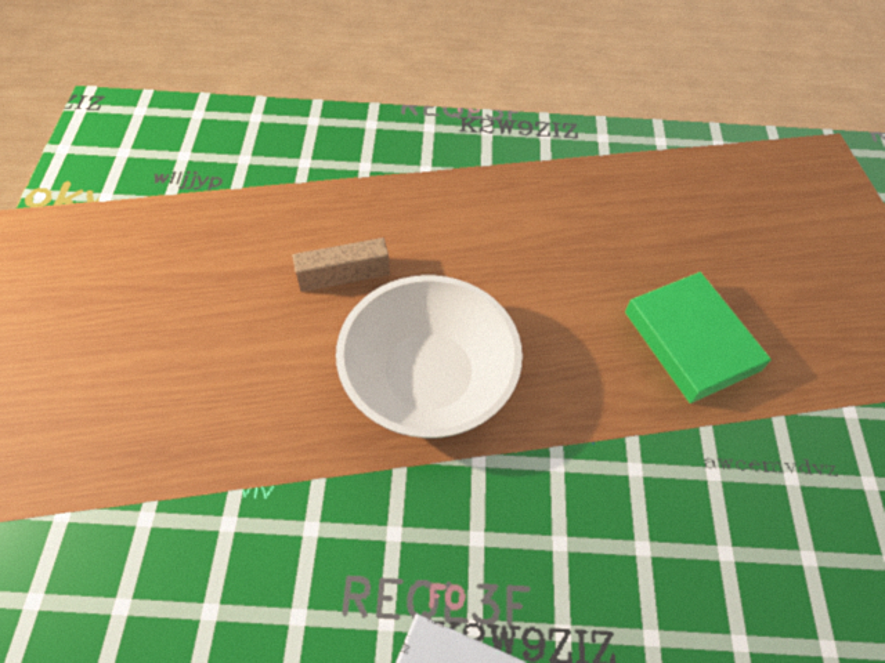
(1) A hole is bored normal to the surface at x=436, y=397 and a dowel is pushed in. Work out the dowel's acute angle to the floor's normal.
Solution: about 0 degrees
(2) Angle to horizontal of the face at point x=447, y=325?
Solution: about 35 degrees
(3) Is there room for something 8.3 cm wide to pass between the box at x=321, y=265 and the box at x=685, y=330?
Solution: yes
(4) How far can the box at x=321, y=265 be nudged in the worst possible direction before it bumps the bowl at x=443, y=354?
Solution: about 2.6 cm
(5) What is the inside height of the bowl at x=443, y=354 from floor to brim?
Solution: about 2.6 cm
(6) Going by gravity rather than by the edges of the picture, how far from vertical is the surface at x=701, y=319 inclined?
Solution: about 90 degrees
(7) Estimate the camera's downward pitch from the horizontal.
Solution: about 58 degrees
